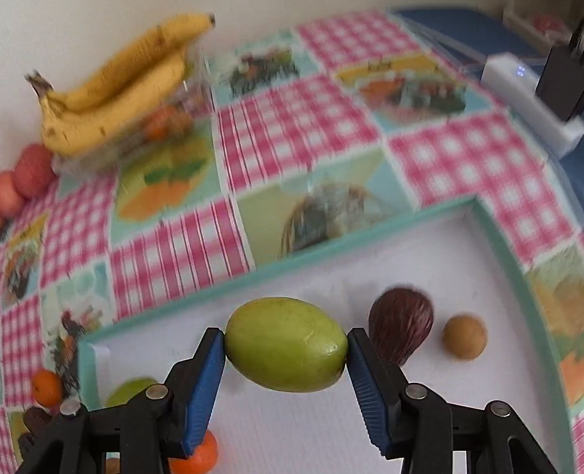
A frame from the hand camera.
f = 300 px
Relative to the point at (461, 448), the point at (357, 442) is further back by 8 cm.
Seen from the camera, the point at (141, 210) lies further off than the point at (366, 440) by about 10 cm.
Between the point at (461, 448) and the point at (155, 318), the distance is 18 cm.
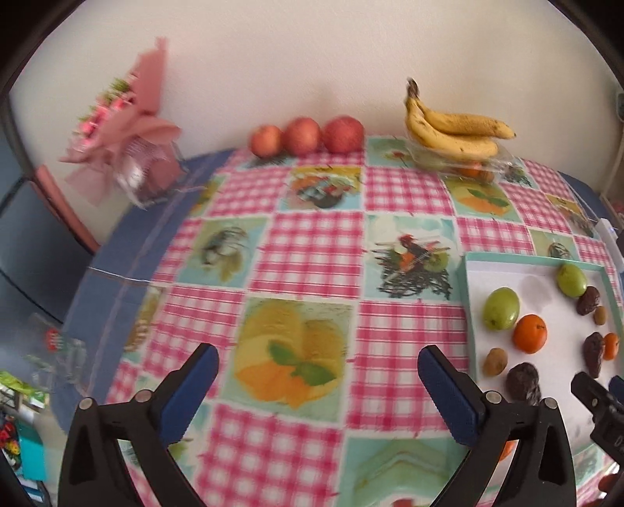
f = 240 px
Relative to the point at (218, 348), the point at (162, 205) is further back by 19 cm.
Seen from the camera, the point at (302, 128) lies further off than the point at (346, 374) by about 17 cm.
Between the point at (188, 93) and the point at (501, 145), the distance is 67 cm.
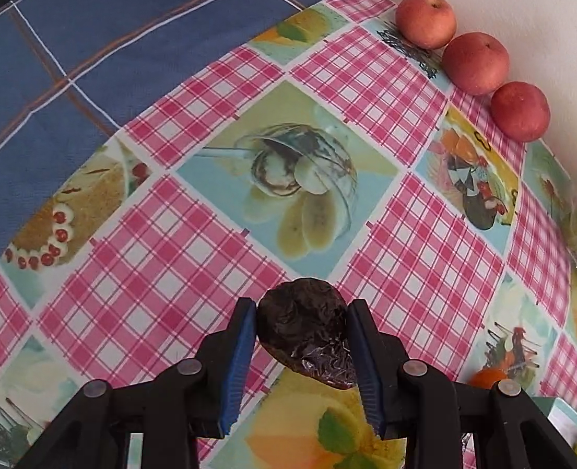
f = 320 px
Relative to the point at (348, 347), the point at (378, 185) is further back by 11 cm.
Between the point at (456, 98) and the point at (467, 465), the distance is 35 cm.
